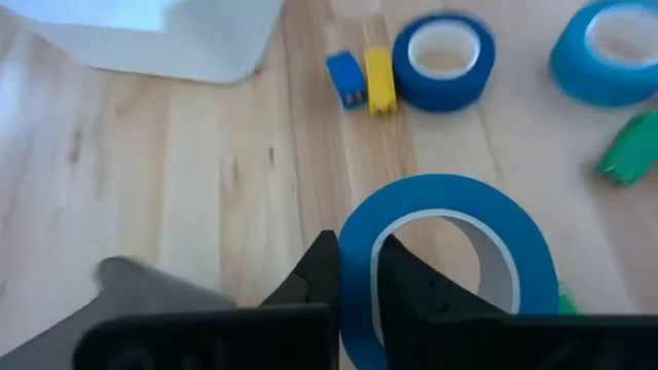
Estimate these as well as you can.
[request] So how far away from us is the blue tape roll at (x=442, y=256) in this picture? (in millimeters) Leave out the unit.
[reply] 187
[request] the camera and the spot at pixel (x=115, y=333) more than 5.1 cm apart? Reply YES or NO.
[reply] NO
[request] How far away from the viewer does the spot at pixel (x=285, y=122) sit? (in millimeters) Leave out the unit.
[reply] 236
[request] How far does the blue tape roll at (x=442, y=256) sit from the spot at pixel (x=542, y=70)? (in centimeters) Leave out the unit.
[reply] 14.1
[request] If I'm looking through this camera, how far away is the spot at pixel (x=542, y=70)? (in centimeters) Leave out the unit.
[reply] 21.6
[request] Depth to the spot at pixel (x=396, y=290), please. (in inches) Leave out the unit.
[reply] 2.8
